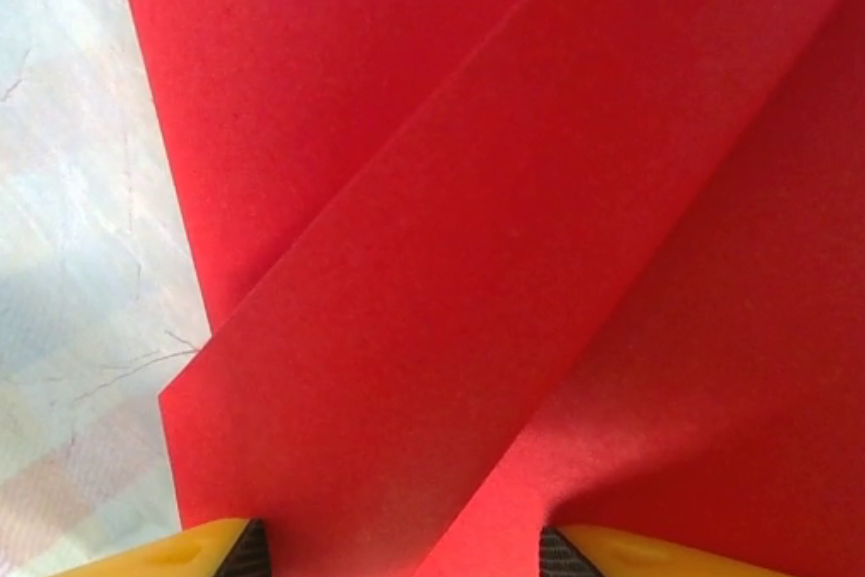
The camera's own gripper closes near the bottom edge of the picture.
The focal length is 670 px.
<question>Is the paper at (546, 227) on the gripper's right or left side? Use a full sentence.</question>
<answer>To grasp the paper at (546, 227), the jaws have to slide right.</answer>
